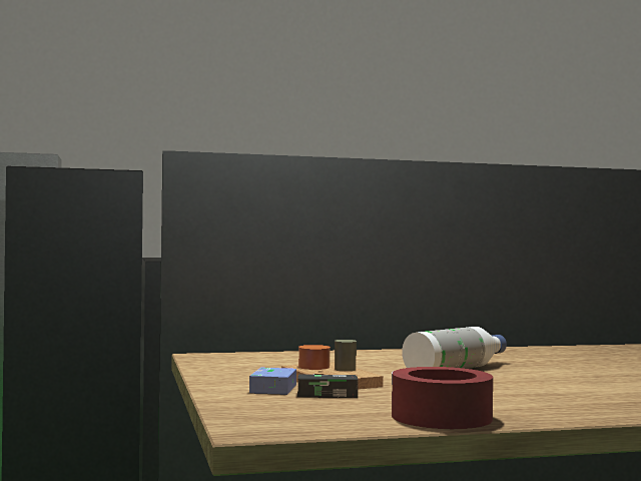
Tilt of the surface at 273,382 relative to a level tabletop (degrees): 89
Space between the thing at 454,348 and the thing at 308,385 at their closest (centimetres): 16.8
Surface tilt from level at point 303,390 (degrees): 90
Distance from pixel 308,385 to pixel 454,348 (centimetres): 28.0
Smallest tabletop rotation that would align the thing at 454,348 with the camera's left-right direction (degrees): 42
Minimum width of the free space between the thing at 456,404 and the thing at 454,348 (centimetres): 20.1
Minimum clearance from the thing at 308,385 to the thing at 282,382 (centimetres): 1.1
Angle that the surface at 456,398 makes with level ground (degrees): 90
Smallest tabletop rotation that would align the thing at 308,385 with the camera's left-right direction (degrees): 0
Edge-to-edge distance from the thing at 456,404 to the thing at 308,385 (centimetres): 8.1
